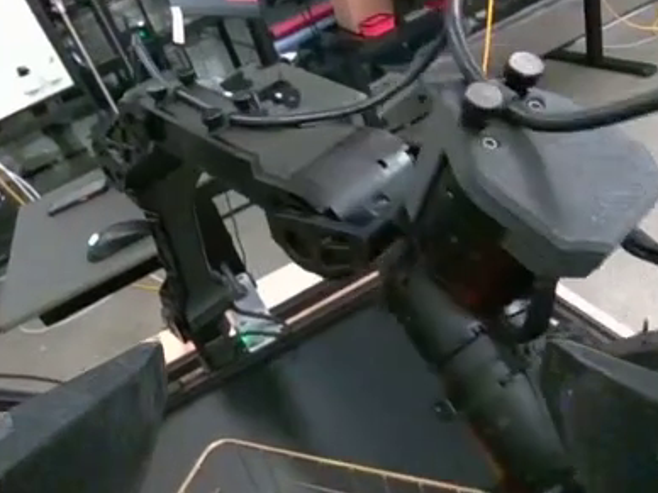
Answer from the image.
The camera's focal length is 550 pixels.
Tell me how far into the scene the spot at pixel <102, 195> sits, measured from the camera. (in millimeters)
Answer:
It's roughly 1325 mm from the lens.
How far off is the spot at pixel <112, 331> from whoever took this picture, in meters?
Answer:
About 2.538 m from the camera.
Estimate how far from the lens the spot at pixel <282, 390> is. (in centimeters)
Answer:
It's about 69.8 cm away.
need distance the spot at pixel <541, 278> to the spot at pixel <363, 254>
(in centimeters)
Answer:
Roughly 8.2 cm in a straight line.
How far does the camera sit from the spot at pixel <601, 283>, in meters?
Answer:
Its depth is about 1.852 m.
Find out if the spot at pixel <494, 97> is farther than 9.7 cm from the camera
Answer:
yes
